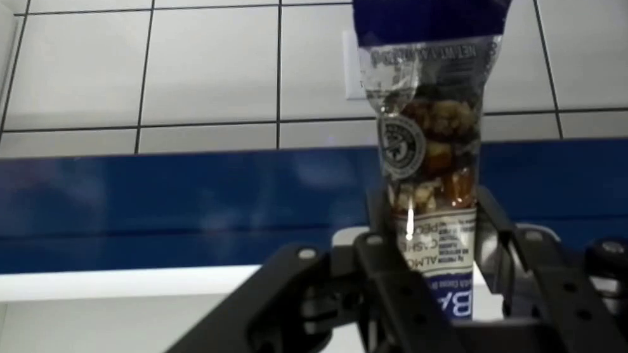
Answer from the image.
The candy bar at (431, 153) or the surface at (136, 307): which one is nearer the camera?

candy bar at (431, 153)

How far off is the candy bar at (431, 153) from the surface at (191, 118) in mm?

591

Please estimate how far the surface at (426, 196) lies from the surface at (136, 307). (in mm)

531

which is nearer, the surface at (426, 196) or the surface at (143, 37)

surface at (426, 196)

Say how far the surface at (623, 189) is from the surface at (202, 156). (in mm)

262

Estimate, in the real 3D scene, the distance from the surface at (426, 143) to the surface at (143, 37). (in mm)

698

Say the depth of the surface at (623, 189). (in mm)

272

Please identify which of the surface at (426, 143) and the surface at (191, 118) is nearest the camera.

surface at (426, 143)

